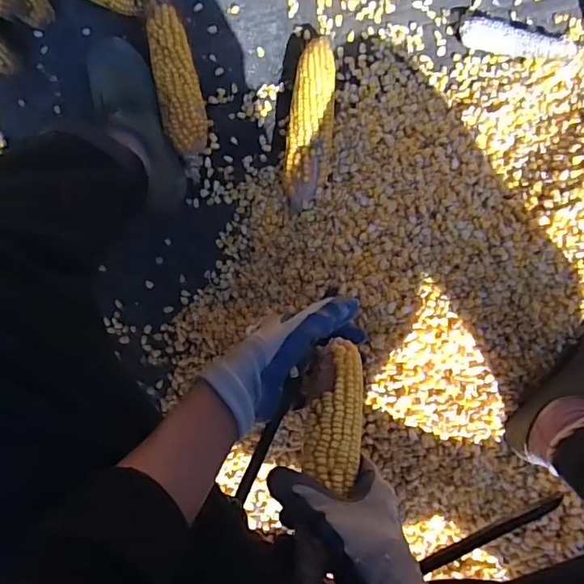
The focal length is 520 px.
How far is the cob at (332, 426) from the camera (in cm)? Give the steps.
Opposite edges: (343, 339), (329, 490)
Physical span: about 12.4 cm
Span in the image = sqrt((343 - 329)^2 + (490 - 339)^2) = 152 px
Distance = focal length * physical span / span in the image = 520 * 12.4 / 152 = 42.4 cm
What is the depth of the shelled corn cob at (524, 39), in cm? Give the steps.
Opposite edges: (458, 29), (577, 51)
Physical span: about 15.6 cm
Span in the image = sqrt((577 - 458)^2 + (51 - 29)^2) = 121 px
Distance = focal length * physical span / span in the image = 520 * 15.6 / 121 = 67.0 cm
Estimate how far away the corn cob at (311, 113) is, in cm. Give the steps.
Opposite edges: (320, 35), (302, 210)
Physical span: about 22.8 cm
Span in the image = sqrt((320 - 302)^2 + (210 - 35)^2) = 176 px
Distance = focal length * physical span / span in the image = 520 * 22.8 / 176 = 67.4 cm
